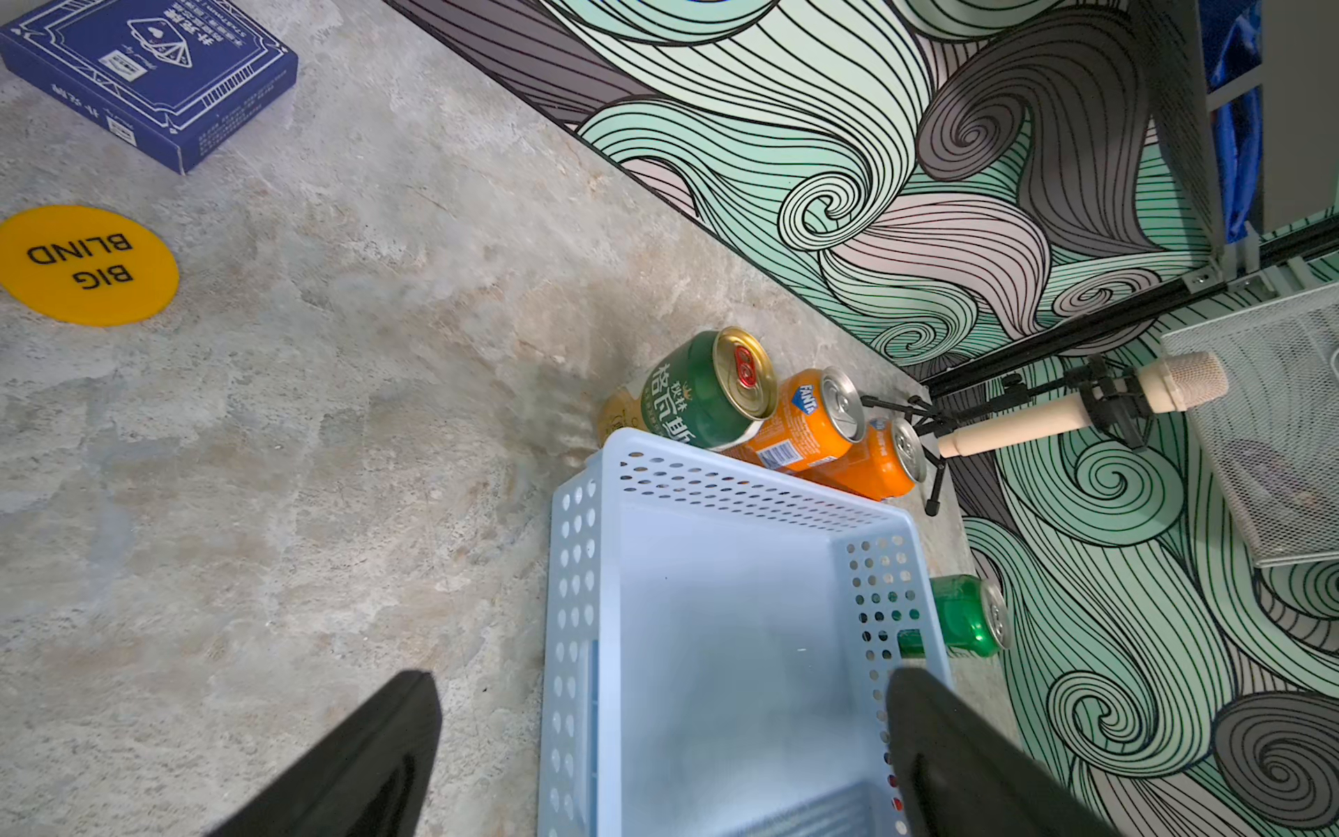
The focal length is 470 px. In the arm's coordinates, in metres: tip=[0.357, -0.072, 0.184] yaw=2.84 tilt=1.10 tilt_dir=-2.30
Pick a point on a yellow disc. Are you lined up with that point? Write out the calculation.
Yellow disc: at (109, 277)
Going straight down, the gripper lands at: (422, 691)
Offset right in the image ≈ -0.154 m
Offset up in the image ≈ 0.143 m
Image right, in the arm's axes = (cos(yaw), sin(yaw)) = (cos(2.84), sin(2.84)) = (-0.955, 0.297)
Image up, in the arm's axes = (-sin(yaw), cos(yaw)) = (-0.297, -0.955)
Move = offset right × image right + offset up × image up = -0.154 × (-0.955, 0.297) + 0.143 × (-0.297, -0.955) = (0.105, -0.182) m
Goal = tip + move = (0.357, -0.072) + (0.105, -0.182) = (0.462, -0.254) m
Distance to move = √(0.105² + (-0.182)²) = 0.210 m
Lined up (within 0.02 m)? 0.210 ≥ 0.02, so no
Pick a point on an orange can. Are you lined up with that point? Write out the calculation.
Orange can: at (811, 431)
Going straight down, the gripper lands at: (422, 691)
Offset right in the image ≈ 0.194 m
Offset up in the image ≈ 0.146 m
Image right, in the arm's axes = (cos(yaw), sin(yaw)) = (cos(2.84), sin(2.84)) = (-0.955, 0.297)
Image up, in the arm's axes = (-sin(yaw), cos(yaw)) = (-0.297, -0.955)
Move = offset right × image right + offset up × image up = 0.194 × (-0.955, 0.297) + 0.146 × (-0.297, -0.955) = (-0.229, -0.082) m
Goal = tip + move = (0.357, -0.072) + (-0.229, -0.082) = (0.128, -0.154) m
Distance to move = √((-0.229)² + (-0.082)²) = 0.243 m
Lined up (within 0.02 m)? 0.243 ≥ 0.02, so no
